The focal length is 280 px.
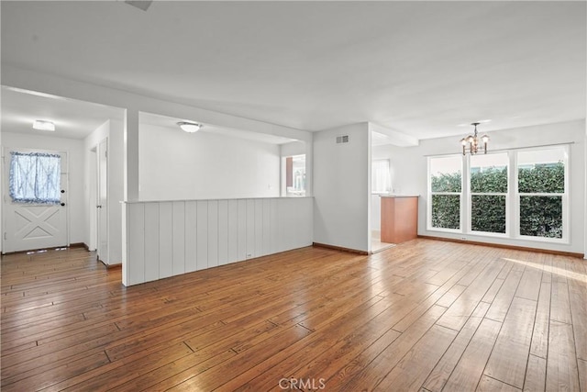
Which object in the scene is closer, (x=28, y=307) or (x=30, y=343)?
(x=30, y=343)

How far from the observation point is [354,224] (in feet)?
18.2

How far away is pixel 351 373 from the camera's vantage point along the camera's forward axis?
74.2 inches

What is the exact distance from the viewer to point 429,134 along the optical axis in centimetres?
642

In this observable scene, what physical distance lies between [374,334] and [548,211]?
5.52 meters

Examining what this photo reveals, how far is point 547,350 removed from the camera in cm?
215

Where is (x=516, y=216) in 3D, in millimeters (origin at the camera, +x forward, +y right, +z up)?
(5828, 4730, -427)

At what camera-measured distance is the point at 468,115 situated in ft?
15.5

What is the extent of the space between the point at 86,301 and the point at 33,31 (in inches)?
106

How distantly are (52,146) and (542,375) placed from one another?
8403 millimetres

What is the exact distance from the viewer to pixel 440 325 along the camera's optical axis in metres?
2.55

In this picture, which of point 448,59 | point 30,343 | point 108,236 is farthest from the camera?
point 108,236

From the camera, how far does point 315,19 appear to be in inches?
81.6

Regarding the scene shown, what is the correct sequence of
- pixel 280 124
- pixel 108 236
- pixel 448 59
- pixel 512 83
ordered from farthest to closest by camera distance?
1. pixel 280 124
2. pixel 108 236
3. pixel 512 83
4. pixel 448 59

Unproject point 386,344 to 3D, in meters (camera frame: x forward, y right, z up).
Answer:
(2.23, 0.75, -1.20)

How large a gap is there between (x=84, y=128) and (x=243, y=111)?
10.6 feet

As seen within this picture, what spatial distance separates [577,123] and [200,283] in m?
7.16

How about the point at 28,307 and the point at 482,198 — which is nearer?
the point at 28,307

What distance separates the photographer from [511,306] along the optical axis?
2969mm

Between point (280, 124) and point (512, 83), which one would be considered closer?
point (512, 83)

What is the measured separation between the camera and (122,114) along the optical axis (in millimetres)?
4277

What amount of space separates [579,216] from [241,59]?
6.55 m

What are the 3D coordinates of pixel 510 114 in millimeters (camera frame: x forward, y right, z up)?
(4672, 3682, 1386)
